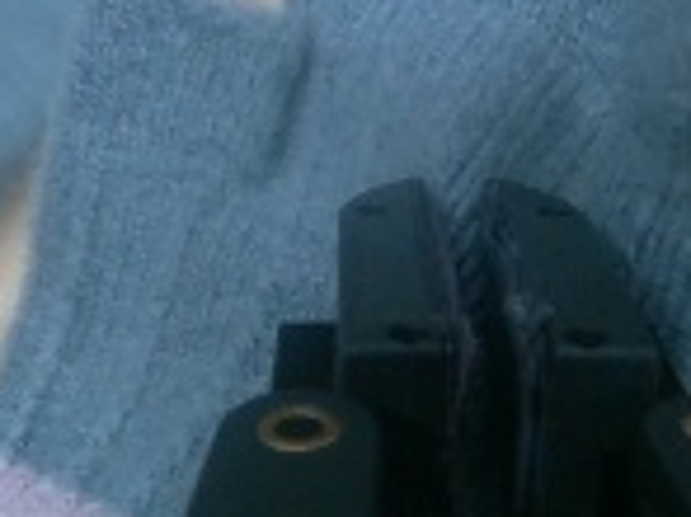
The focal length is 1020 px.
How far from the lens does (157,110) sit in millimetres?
110

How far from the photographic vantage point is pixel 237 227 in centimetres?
10.5

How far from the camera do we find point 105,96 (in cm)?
11.2

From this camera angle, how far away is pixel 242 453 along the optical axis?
66 mm

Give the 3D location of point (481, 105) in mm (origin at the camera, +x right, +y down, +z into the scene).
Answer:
(13, -15, 100)

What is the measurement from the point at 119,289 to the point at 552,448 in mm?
54

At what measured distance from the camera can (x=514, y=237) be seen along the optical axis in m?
0.09

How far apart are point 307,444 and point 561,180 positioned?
0.142ft

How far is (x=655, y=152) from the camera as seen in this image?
3.65 inches

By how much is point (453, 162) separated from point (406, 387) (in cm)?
3.2

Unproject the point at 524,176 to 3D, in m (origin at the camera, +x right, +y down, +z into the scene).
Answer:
(0.017, -0.008, 0.099)

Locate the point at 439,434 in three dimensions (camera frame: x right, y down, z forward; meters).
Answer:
(0.007, 0.013, 0.075)

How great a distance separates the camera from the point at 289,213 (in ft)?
0.34

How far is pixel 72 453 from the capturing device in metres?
0.11

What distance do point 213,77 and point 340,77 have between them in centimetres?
1.4

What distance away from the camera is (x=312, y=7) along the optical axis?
10.9cm

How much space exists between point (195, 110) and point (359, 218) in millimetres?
28
